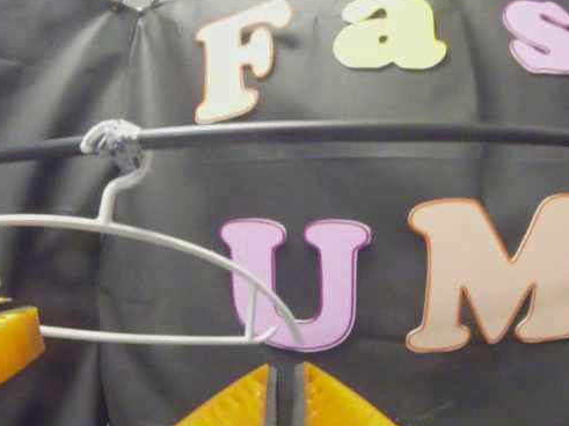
Estimate, in the real 3D scene, the distance from point (x=354, y=340) to point (x=532, y=198). -> About 425 millimetres, straight-line.
Estimate, in the real 3D scene, the distance from point (x=364, y=250) to point (x=139, y=373). -> About 607 millimetres, straight-line.
Estimate, in the real 3D scene, the distance from point (x=6, y=94) to point (x=341, y=207). -> About 832 millimetres, straight-line.
quick q: point (x=139, y=373) farther from cam than point (x=532, y=198)? -> Yes.
the depth at point (x=354, y=340)? -> Roughly 621 millimetres from the viewpoint.
